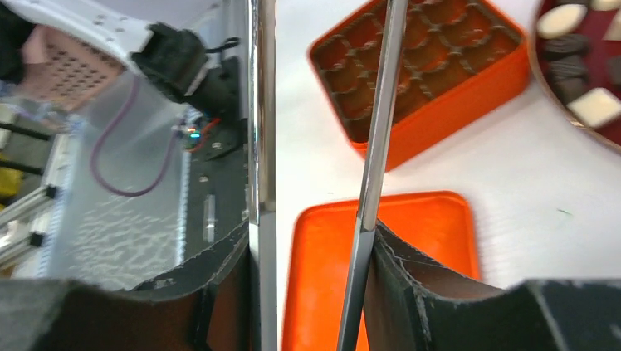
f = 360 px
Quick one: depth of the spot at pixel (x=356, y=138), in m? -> approximately 0.36 metres
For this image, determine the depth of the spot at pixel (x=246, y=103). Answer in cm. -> approximately 56 centimetres
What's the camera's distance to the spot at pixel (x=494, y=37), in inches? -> approximately 13 inches
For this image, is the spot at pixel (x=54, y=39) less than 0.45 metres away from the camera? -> no
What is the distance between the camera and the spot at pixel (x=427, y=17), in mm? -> approximately 389 millimetres
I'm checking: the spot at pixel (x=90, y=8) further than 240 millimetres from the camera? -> yes
